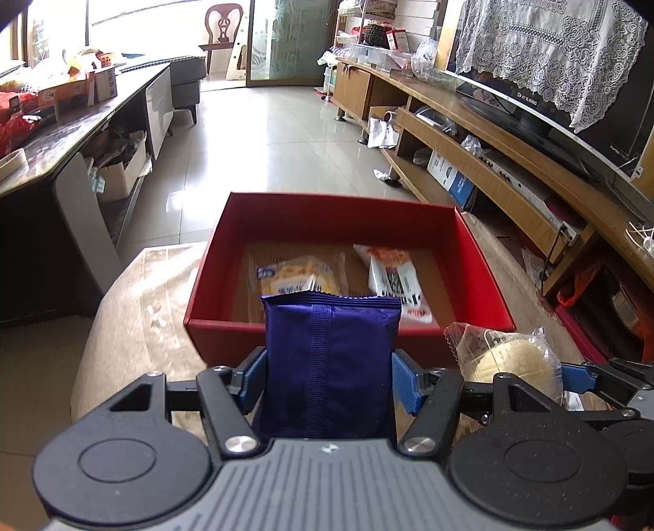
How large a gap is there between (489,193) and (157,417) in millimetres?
703

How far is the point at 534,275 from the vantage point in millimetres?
639

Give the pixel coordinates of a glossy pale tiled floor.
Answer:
(261, 135)

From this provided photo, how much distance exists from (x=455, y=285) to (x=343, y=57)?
1.637 m

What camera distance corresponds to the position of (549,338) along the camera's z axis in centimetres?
31.8

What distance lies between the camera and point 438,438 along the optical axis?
62 mm

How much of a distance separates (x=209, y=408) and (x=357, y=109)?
1.464 meters

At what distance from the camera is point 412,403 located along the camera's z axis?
99mm

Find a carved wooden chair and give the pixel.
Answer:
(222, 29)

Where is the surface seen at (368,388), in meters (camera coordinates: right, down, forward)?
(0.018, 0.049, 0.136)

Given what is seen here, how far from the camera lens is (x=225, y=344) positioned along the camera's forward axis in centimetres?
22.1

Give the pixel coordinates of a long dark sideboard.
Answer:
(73, 122)

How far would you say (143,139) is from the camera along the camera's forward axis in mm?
711

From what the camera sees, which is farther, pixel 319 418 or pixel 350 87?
pixel 350 87

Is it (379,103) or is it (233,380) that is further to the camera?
(379,103)

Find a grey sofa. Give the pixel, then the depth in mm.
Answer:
[186, 71], 1115 mm

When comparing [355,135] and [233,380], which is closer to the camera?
[233,380]

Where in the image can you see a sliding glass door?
(285, 39)

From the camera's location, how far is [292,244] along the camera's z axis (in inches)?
14.39

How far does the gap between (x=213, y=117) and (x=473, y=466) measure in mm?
1870

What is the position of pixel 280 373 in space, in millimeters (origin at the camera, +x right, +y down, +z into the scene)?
(-24, 42, 136)

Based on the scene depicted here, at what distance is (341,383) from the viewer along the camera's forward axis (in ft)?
0.447

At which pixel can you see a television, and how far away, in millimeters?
[543, 106], 555 millimeters
